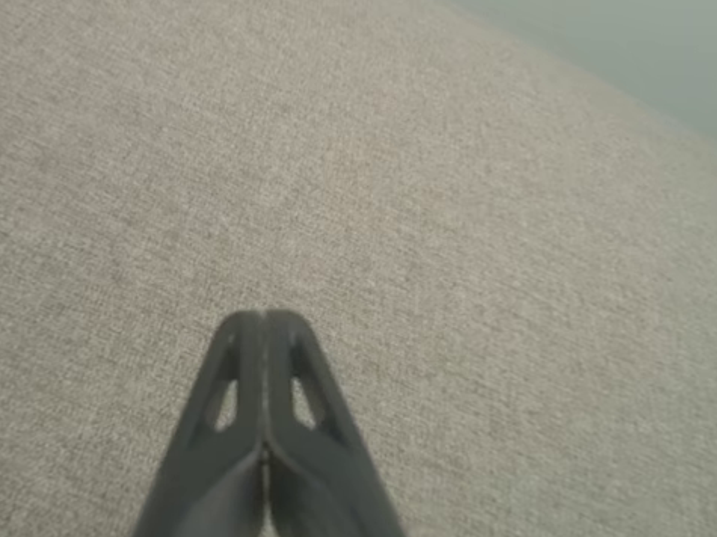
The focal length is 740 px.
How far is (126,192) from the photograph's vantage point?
0.21m

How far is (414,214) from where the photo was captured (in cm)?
26.2

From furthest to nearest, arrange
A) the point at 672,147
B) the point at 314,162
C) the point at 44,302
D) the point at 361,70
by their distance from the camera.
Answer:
the point at 672,147 > the point at 361,70 > the point at 314,162 > the point at 44,302

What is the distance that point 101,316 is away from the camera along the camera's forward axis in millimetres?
182

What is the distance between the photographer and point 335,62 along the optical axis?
306 millimetres

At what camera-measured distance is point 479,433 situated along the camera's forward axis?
21.7 centimetres

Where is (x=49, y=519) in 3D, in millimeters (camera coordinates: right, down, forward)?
(-66, 54, 154)

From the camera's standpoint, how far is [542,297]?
0.27 metres

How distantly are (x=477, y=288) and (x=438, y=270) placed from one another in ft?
0.05

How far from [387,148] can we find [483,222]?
0.04m

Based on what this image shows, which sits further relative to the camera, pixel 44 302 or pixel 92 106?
pixel 92 106

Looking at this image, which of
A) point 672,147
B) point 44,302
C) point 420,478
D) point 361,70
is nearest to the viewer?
point 44,302

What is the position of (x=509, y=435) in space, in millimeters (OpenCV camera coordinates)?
(42, 48, 222)

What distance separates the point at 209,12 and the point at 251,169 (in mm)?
91

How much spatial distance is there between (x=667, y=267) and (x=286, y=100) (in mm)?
173

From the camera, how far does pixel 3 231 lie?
182mm

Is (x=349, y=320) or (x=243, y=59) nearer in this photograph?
(x=349, y=320)

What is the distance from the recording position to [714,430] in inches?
10.46

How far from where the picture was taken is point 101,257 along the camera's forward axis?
191 mm

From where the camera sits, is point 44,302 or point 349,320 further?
point 349,320

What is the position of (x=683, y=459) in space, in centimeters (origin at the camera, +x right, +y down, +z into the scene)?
(10.2, 6.0, 25.0)

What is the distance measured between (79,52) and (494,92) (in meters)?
0.20
